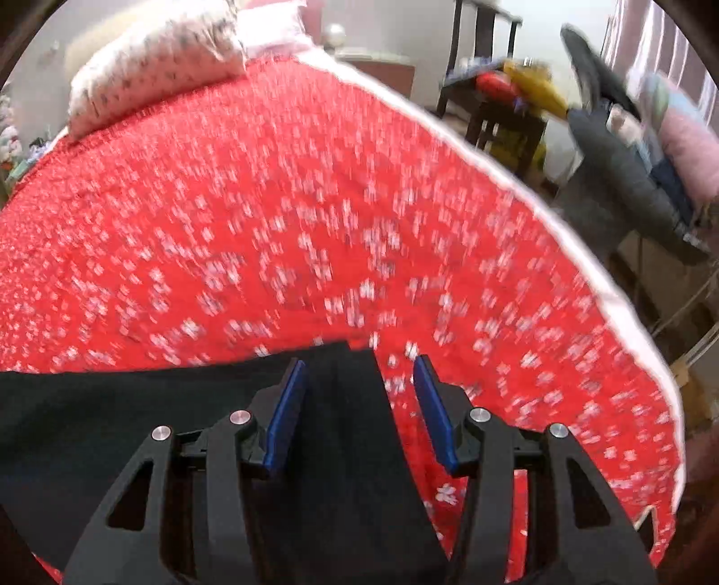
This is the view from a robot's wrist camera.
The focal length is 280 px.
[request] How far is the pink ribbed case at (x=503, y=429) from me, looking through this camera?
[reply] can't see any pink ribbed case
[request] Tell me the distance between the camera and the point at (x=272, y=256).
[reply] approximately 22 centimeters
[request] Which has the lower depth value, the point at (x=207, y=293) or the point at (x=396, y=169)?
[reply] the point at (x=207, y=293)
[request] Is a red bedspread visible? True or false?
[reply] true
